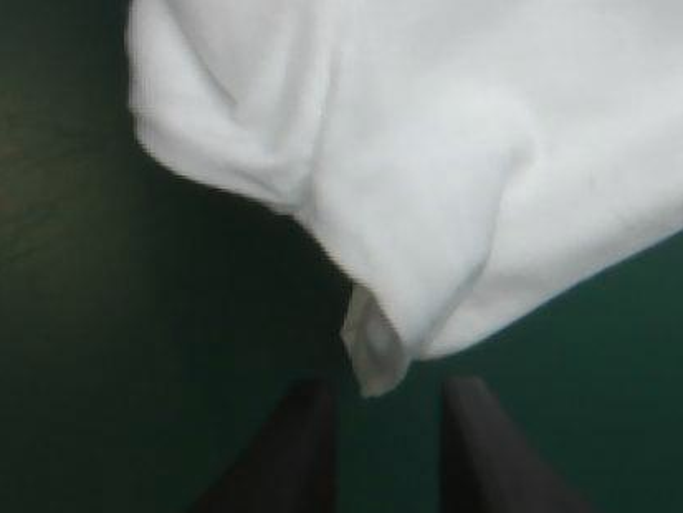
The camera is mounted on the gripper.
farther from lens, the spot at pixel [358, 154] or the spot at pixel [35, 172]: the spot at pixel [35, 172]
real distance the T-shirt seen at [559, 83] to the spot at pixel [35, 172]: 10.4 cm
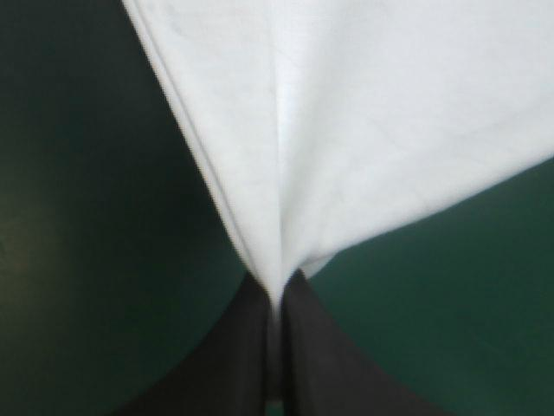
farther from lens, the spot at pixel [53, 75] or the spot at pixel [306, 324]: the spot at pixel [53, 75]
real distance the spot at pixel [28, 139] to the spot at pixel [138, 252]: 6.8 cm
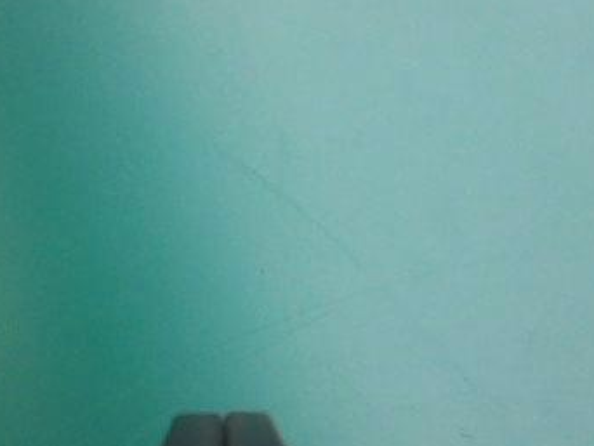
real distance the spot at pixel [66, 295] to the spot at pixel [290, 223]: 10.8 cm
